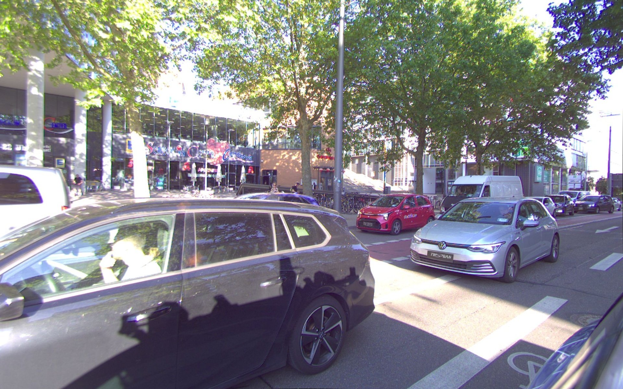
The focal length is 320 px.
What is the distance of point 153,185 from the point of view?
1512 inches

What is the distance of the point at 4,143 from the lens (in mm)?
27364

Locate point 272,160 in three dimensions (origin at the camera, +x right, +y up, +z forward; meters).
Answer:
(-4.98, 4.11, 45.70)

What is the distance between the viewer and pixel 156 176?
38515 mm

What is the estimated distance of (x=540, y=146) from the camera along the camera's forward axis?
105 ft

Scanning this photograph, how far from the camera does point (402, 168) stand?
239 feet

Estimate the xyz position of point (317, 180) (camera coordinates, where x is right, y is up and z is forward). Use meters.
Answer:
(1.39, 1.37, 45.25)

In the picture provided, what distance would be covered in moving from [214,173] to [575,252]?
39401 millimetres

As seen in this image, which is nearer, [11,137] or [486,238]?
[486,238]

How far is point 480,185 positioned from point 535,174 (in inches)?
1789

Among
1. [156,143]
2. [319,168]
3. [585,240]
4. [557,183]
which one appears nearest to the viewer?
[585,240]

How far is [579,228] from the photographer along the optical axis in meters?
14.0

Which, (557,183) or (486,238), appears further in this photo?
(557,183)

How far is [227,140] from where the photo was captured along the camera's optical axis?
42578 mm

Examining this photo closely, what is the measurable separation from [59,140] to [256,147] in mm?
23548

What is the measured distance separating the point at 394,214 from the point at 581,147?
263 ft

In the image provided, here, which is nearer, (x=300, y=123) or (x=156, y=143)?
(x=300, y=123)

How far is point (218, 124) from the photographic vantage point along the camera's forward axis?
48.9m

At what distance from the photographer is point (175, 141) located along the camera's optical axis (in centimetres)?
3946

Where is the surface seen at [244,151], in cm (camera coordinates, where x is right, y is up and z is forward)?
(-883, 527, 4503)

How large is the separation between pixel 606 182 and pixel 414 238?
6890cm

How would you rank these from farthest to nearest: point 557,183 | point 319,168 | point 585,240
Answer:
1. point 557,183
2. point 319,168
3. point 585,240

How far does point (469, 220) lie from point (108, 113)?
124 ft
